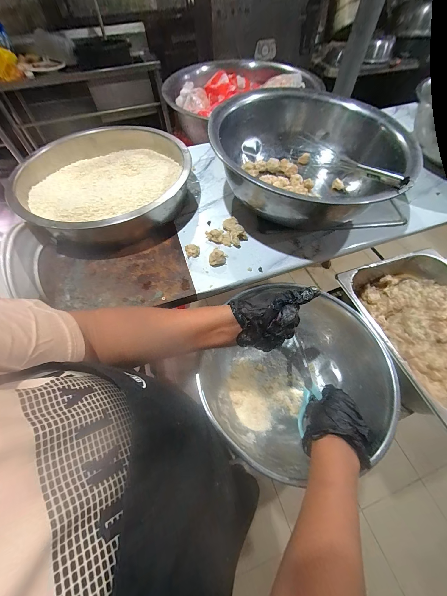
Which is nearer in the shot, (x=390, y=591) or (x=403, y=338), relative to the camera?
(x=403, y=338)

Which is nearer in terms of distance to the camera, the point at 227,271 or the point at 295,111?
the point at 227,271

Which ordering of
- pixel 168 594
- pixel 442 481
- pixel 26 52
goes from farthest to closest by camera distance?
pixel 26 52
pixel 442 481
pixel 168 594

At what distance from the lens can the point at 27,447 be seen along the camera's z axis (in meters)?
0.134

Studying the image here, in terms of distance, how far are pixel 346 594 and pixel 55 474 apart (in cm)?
25.0

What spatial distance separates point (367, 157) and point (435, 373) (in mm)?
481

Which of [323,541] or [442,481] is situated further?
[442,481]

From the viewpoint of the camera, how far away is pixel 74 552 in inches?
4.90

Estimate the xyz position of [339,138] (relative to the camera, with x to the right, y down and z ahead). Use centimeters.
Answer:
(29.0, -40.0, 57.0)

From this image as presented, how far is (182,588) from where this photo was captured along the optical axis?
0.475ft

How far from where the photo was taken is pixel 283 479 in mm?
296

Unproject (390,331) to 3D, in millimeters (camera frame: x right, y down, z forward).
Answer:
(348, 71, 476)

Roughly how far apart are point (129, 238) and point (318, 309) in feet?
1.386

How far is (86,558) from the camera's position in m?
0.126

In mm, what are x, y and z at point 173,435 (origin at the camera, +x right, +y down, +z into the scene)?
(-60, 166, 274)

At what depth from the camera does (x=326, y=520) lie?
22.7 centimetres

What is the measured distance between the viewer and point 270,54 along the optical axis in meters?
1.478

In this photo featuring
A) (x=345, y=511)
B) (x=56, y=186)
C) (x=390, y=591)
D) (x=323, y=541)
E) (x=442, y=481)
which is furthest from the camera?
(x=442, y=481)

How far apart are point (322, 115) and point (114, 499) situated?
0.768 m

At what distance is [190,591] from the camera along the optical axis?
0.482 ft

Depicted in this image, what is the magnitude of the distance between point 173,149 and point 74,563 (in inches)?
27.84

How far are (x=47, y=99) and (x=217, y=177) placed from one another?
66.83 inches

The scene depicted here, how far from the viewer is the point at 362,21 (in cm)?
117.8
